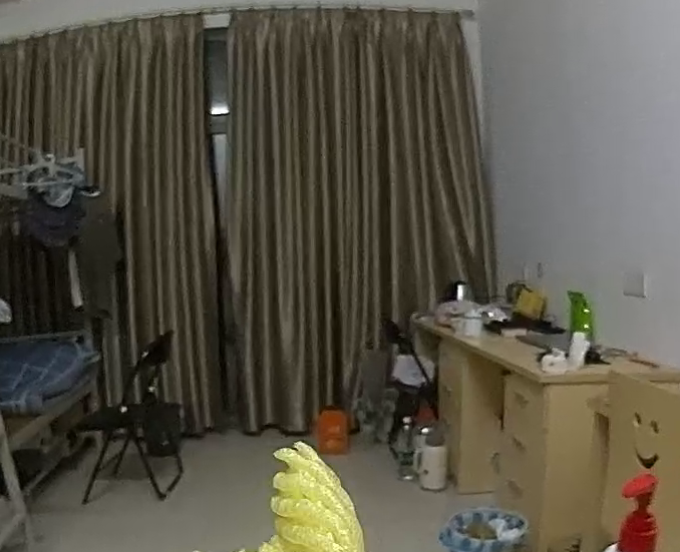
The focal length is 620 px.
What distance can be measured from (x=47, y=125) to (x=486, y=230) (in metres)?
2.867

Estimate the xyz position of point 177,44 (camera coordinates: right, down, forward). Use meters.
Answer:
(-1.002, -1.533, 3.688)

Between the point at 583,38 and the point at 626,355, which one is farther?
the point at 583,38

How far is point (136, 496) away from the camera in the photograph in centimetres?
267.9

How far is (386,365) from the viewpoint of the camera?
134.19 inches

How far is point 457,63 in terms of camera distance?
3862 millimetres

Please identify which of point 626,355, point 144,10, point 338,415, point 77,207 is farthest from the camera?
point 144,10

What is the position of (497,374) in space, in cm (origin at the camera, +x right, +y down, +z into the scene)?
(66.5, 39.6, 252.0)

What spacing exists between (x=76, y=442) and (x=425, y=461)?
1978 mm

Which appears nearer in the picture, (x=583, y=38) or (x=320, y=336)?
(x=583, y=38)

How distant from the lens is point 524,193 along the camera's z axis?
3.341 metres

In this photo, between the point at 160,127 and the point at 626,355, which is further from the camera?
the point at 160,127

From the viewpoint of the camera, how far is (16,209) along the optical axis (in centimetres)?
280.5

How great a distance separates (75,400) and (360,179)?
6.887 ft

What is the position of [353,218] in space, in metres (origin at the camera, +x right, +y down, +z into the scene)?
(0.082, -0.353, 3.788)

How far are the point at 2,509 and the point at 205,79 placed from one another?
2.801m

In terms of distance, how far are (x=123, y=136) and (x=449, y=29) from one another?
2.172 metres

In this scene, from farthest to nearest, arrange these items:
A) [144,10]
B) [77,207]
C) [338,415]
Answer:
[144,10]
[338,415]
[77,207]

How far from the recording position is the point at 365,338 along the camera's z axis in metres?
3.790

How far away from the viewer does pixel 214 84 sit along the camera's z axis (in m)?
3.852

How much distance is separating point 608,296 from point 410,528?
1271 mm

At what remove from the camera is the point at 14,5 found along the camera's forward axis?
3596 mm

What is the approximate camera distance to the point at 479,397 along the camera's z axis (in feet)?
8.410
